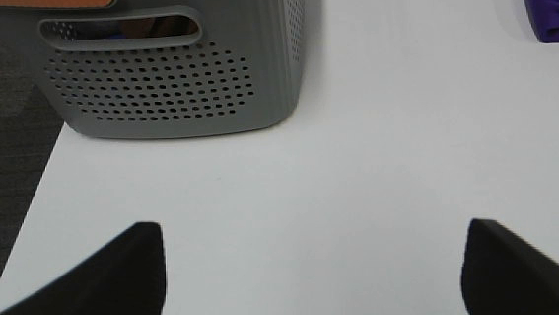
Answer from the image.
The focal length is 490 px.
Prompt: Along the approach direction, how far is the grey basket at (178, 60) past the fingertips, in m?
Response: Looks like 0.285 meters.

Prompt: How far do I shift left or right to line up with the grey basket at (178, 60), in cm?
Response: About 10.4 centimeters to the left, I think.

